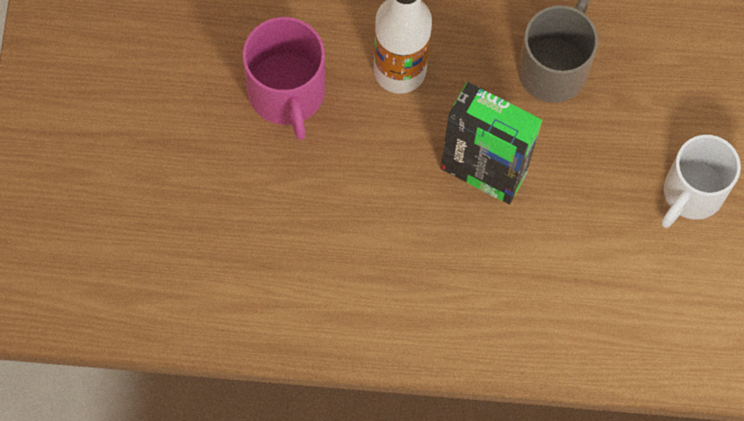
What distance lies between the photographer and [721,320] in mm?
2126

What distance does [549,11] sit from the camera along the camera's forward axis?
2.14 m

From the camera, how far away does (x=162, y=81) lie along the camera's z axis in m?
2.20

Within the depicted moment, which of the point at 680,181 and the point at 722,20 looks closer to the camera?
the point at 680,181

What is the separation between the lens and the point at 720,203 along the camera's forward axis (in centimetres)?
212.7

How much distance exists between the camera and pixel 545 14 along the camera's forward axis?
2.15m

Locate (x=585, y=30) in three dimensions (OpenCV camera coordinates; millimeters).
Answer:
(237, -200, 2157)

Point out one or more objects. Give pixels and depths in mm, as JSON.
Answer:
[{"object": "box", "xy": [489, 142], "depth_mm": 2020}]

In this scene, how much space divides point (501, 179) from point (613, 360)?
23.2 centimetres

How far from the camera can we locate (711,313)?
2.13 m

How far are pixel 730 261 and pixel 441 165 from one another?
335mm

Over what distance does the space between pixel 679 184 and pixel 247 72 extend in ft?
1.58

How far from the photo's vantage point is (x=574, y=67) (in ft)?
7.25

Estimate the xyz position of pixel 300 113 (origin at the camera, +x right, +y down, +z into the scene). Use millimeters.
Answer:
(-77, -105, 2101)

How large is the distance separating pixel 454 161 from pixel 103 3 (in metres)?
0.45

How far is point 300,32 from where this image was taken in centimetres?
214.0
